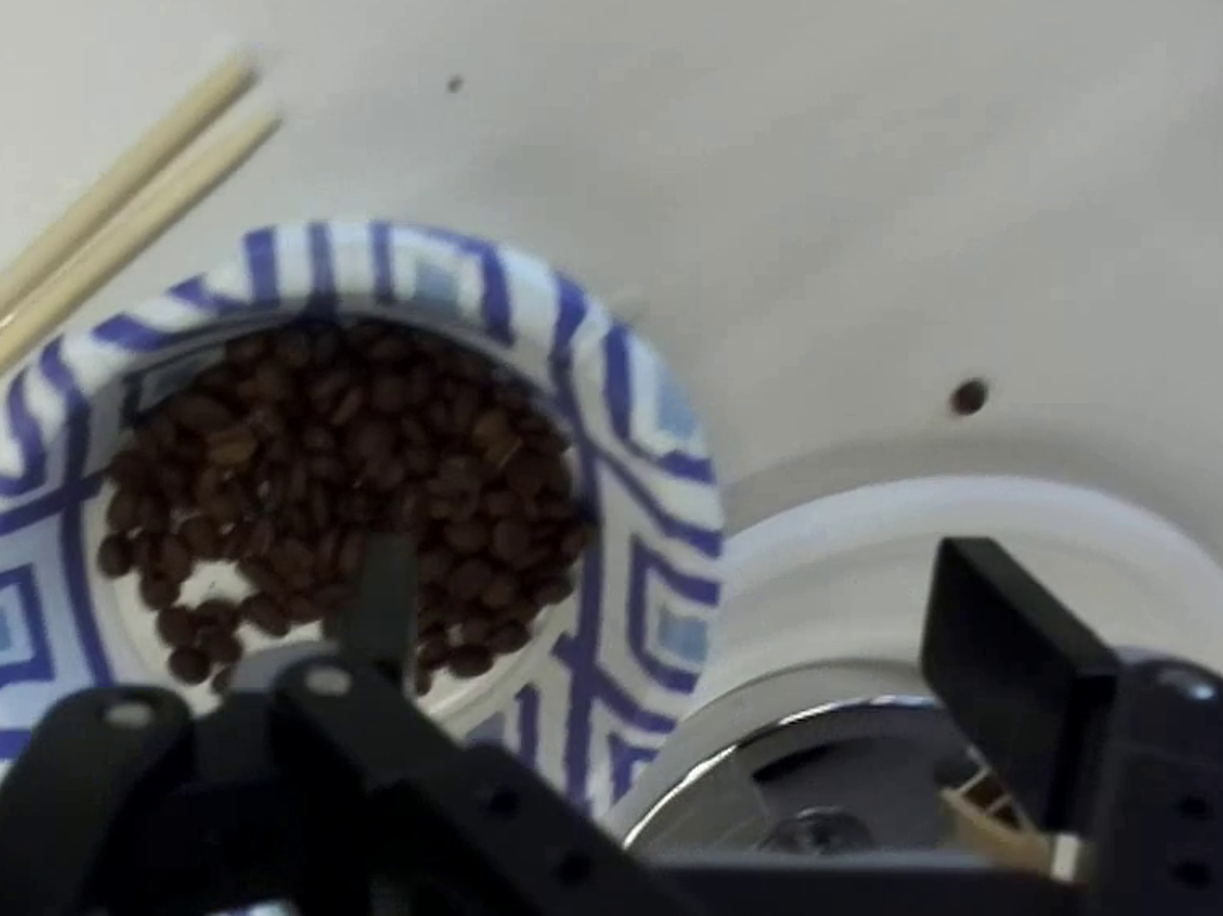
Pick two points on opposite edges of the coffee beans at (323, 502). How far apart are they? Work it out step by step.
True size ≈ 9.7 cm
Edge pixels: (114, 495), (588, 512)
Size in the image = √((588 - 114)² + (512 - 495)²) = 474 px
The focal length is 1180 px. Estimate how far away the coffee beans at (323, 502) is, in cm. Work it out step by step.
Distance from the camera = focal length · true size / size in the image = 1180 · 9.7 / 474 = 24.1 cm
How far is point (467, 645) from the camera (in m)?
0.267
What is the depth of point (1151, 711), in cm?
11.4
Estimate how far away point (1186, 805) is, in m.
0.093
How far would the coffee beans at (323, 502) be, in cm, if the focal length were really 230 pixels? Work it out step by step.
Distance from the camera = focal length · true size / size in the image = 230 · 9.7 / 474 = 4.7 cm
